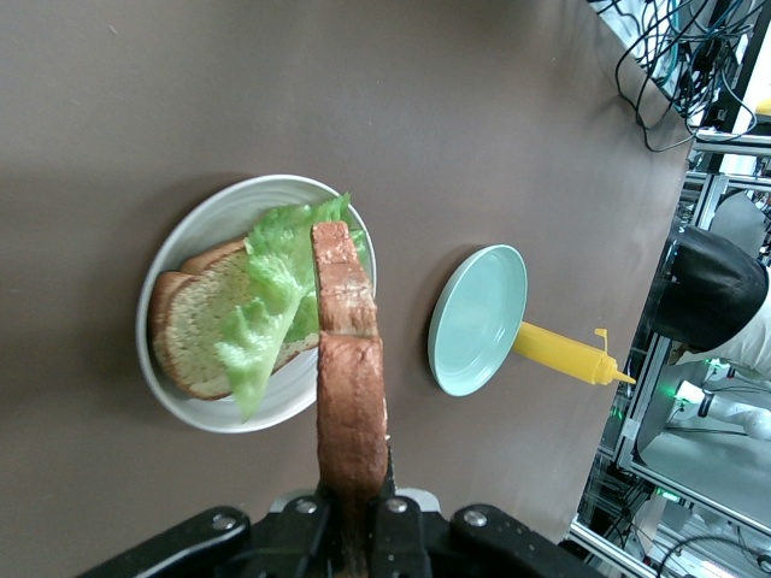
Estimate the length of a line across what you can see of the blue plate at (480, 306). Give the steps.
Physical size: about 19.0 cm
Opposite edges: (449, 392), (504, 246)
Size in the image = sqrt((504 - 449)^2 + (392 - 246)^2) = 156 px
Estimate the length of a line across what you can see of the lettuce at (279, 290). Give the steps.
Physical size: about 14.8 cm
Opposite edges: (241, 412), (306, 205)
Size in the image = sqrt((306 - 241)^2 + (412 - 205)^2) = 217 px
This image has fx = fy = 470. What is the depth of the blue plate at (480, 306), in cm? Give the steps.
Depth = focal length * physical size / size in the image = 470 * 19.0 / 156 = 57.2 cm
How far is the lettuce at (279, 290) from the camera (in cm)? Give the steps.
Depth = focal length * physical size / size in the image = 470 * 14.8 / 217 = 32.1 cm
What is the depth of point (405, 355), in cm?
52.2
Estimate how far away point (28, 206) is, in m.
0.240
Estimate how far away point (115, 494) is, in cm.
32.1
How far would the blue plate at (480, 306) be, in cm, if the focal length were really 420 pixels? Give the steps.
Depth = focal length * physical size / size in the image = 420 * 19.0 / 156 = 51.2 cm
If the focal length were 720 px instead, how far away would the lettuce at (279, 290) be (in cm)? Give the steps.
Depth = focal length * physical size / size in the image = 720 * 14.8 / 217 = 49.1 cm
